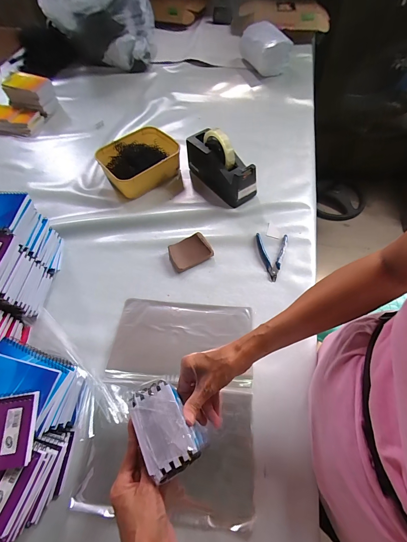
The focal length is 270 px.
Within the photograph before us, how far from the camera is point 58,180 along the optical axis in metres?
0.78

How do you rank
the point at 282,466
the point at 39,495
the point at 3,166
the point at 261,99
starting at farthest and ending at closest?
1. the point at 261,99
2. the point at 3,166
3. the point at 282,466
4. the point at 39,495

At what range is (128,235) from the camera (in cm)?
64.6

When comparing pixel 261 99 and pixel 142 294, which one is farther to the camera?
pixel 261 99

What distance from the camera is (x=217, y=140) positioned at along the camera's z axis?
640mm

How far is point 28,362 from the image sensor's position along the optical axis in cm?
39.3

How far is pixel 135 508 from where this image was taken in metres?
0.27

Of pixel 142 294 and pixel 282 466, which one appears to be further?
pixel 142 294

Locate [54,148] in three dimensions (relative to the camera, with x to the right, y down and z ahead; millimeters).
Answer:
(-476, -394, 853)

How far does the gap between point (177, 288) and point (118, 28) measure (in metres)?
1.18

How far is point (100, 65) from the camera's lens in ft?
3.74

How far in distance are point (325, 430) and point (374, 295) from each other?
0.18 m

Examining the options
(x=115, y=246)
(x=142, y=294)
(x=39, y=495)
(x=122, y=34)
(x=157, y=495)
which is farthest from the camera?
(x=122, y=34)

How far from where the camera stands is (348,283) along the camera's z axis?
1.108ft

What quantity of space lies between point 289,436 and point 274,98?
104.7 centimetres

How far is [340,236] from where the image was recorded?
5.513ft

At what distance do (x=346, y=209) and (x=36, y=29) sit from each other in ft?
6.24

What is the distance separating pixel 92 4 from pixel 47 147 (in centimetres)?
57.8

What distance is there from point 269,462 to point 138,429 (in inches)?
8.72

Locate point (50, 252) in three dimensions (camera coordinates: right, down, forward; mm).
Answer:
(-338, -40, 588)

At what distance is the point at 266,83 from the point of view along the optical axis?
1042mm

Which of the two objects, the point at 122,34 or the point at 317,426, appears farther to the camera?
the point at 122,34

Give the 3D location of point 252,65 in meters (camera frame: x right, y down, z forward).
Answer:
(0.199, -0.826, 1.069)
